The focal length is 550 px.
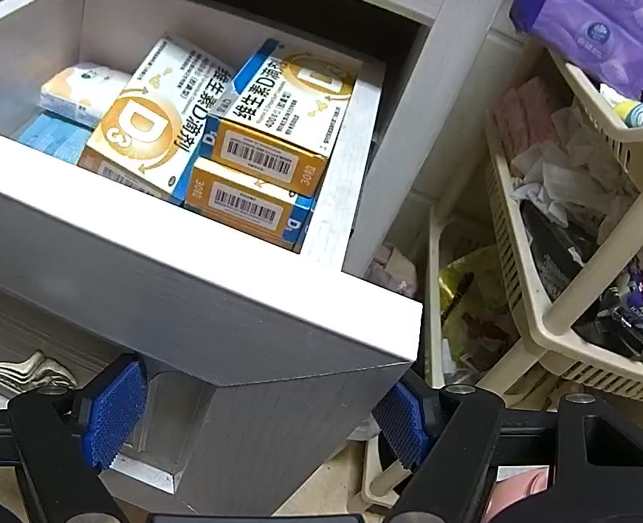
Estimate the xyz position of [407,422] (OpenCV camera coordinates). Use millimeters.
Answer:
(16, 30, 98)

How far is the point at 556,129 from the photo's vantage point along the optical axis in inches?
22.50

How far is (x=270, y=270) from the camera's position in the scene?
0.098 meters

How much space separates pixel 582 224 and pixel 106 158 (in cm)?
44.7

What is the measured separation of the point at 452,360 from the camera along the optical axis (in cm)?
71.4

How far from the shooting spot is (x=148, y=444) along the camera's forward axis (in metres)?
0.161

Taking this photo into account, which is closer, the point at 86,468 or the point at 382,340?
the point at 86,468

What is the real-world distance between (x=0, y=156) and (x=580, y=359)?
459 millimetres

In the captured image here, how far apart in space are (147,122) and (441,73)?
6.97 inches

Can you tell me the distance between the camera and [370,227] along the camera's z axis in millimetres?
381

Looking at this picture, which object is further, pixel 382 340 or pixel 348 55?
pixel 348 55

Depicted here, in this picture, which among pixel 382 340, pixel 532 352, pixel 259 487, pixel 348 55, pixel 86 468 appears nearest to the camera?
pixel 86 468

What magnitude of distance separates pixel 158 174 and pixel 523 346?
0.342 meters

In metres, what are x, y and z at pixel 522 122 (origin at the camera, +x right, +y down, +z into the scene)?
(0.250, -0.165, 0.624)

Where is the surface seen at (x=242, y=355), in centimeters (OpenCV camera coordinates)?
(-1.5, 1.8, 10.5)

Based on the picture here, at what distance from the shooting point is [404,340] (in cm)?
9.7

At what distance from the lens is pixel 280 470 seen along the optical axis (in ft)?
0.438

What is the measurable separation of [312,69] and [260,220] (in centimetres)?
11.2

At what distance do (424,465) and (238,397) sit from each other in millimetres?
52

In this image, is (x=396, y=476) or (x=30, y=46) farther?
(x=396, y=476)

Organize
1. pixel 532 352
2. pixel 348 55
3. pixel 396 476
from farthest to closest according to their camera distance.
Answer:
pixel 396 476 > pixel 532 352 > pixel 348 55

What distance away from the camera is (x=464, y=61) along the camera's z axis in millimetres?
287

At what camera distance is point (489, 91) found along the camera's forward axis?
0.677m
